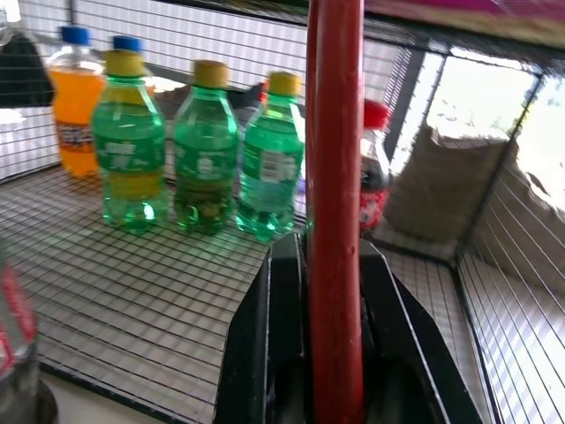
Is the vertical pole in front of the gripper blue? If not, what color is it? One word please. Red
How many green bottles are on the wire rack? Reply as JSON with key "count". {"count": 3}
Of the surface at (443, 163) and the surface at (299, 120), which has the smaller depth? The surface at (299, 120)
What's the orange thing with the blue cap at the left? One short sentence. It's a bottle of orange drink.
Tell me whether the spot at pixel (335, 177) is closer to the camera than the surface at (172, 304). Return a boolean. True
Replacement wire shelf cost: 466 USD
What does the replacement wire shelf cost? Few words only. 466 USD
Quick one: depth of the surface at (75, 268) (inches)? 10.8 inches
